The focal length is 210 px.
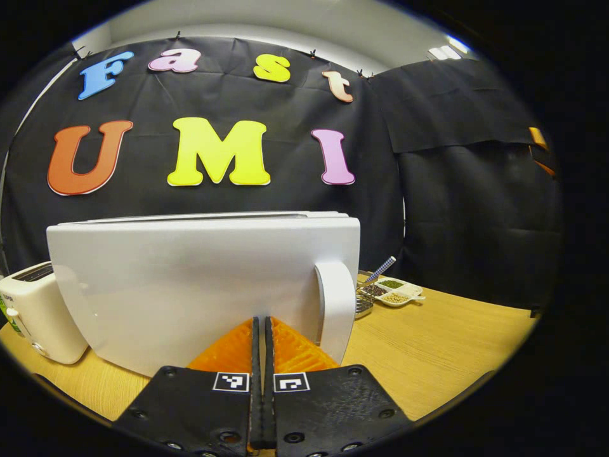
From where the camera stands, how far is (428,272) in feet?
2.790

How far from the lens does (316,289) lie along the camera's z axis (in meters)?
0.143

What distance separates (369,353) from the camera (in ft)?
0.842

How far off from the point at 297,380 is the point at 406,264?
104.1cm

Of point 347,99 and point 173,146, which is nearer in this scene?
point 173,146

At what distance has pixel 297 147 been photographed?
69.9cm

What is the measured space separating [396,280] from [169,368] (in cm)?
60.7

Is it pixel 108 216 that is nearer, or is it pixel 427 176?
pixel 108 216

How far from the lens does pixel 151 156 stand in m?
0.439

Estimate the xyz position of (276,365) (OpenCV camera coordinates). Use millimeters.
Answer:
(-10, 76, 77)

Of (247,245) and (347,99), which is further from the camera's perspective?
(347,99)

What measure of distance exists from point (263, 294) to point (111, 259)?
118 millimetres

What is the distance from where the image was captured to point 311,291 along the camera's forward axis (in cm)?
14.1

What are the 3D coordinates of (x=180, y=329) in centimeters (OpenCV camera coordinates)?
(-8.7, 8.6, 11.1)

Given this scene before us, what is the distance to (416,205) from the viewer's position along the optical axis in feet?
2.958

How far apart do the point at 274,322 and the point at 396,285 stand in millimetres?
491

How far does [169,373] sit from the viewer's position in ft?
0.164

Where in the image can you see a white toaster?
[36, 311]
